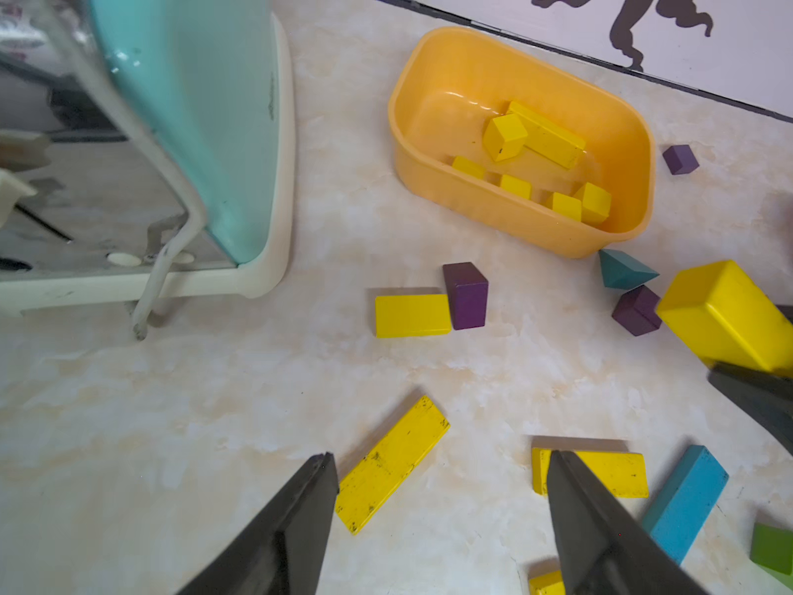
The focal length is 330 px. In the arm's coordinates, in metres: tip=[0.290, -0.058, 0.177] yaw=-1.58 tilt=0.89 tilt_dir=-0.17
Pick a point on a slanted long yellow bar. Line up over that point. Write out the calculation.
Slanted long yellow bar: at (392, 464)
Spot straight below the gripper: (398, 452)
Error right in the picture ≈ -0.003 m
Error up in the picture ≈ -0.007 m
Picture right, in the arm's axes = (cos(yaw), sin(yaw)) = (cos(-1.58), sin(-1.58)) = (-0.009, -1.000)
Picture up, in the arm's axes = (-sin(yaw), cos(yaw)) = (1.000, -0.009)
Move = error right · picture right + error up · picture up = -0.003 · (-0.009, -1.000) + (-0.007) · (1.000, -0.009) = (-0.007, 0.003) m
Target = tip + move = (0.290, -0.058) + (-0.007, 0.003) = (0.283, -0.055) m
Distance to move = √((-0.007)² + 0.003²) = 0.008 m
Lined up to begin with (within 0.02 m)? 0.008 < 0.02, so yes
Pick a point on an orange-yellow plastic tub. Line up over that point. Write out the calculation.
Orange-yellow plastic tub: at (501, 222)
Spot straight below the gripper: (398, 452)
Error right in the picture ≈ 0.085 m
Error up in the picture ≈ 0.179 m
Picture right, in the arm's axes = (cos(yaw), sin(yaw)) = (cos(-1.58), sin(-1.58)) = (-0.009, -1.000)
Picture up, in the arm's axes = (-sin(yaw), cos(yaw)) = (1.000, -0.009)
Move = error right · picture right + error up · picture up = 0.085 · (-0.009, -1.000) + 0.179 · (1.000, -0.009) = (0.178, -0.087) m
Target = tip + move = (0.290, -0.058) + (0.178, -0.087) = (0.468, -0.145) m
Distance to move = √(0.178² + (-0.087)²) = 0.198 m
Lined up to begin with (within 0.02 m)? 0.198 ≥ 0.02, so no
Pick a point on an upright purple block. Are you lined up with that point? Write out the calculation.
Upright purple block: at (466, 296)
Spot straight below the gripper: (398, 452)
Error right in the picture ≈ 0.050 m
Error up in the picture ≈ 0.109 m
Picture right, in the arm's axes = (cos(yaw), sin(yaw)) = (cos(-1.58), sin(-1.58)) = (-0.009, -1.000)
Picture up, in the arm's axes = (-sin(yaw), cos(yaw)) = (1.000, -0.009)
Move = error right · picture right + error up · picture up = 0.050 · (-0.009, -1.000) + 0.109 · (1.000, -0.009) = (0.109, -0.051) m
Target = tip + move = (0.290, -0.058) + (0.109, -0.051) = (0.399, -0.109) m
Distance to move = √(0.109² + (-0.051)²) = 0.120 m
Lined up (within 0.02 m)? 0.120 ≥ 0.02, so no
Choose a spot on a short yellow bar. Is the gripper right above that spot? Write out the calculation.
Short yellow bar: at (412, 315)
Spot straight below the gripper: (398, 452)
Error right in the picture ≈ 0.007 m
Error up in the picture ≈ 0.094 m
Picture right, in the arm's axes = (cos(yaw), sin(yaw)) = (cos(-1.58), sin(-1.58)) = (-0.009, -1.000)
Picture up, in the arm's axes = (-sin(yaw), cos(yaw)) = (1.000, -0.009)
Move = error right · picture right + error up · picture up = 0.007 · (-0.009, -1.000) + 0.094 · (1.000, -0.009) = (0.094, -0.008) m
Target = tip + move = (0.290, -0.058) + (0.094, -0.008) = (0.384, -0.066) m
Distance to move = √(0.094² + (-0.008)²) = 0.094 m
Lined up (within 0.02 m)? 0.094 ≥ 0.02, so no
